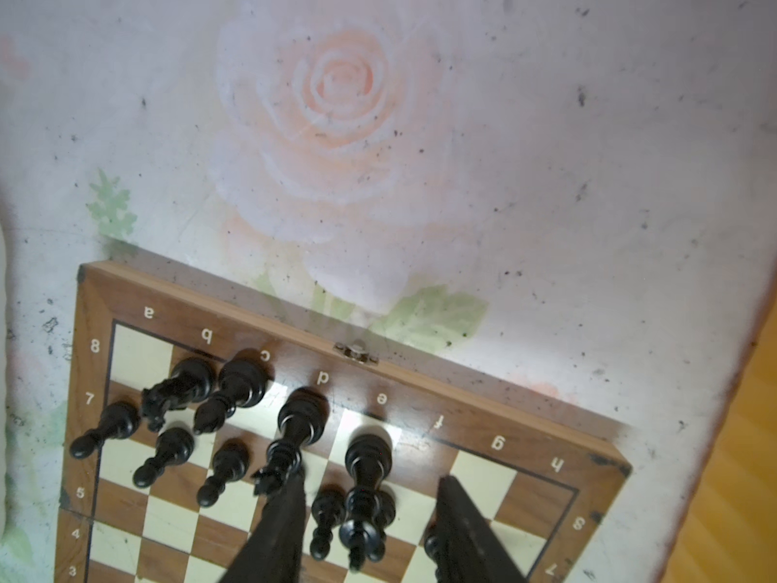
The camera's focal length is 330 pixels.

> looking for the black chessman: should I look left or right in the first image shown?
Left
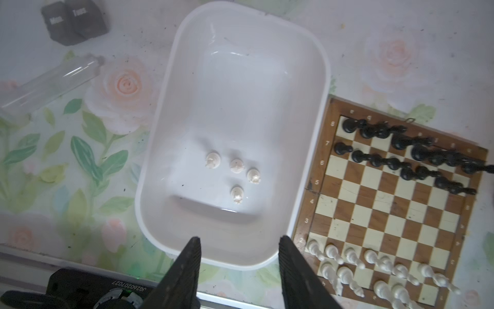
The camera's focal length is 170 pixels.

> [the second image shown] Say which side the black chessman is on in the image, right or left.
Right
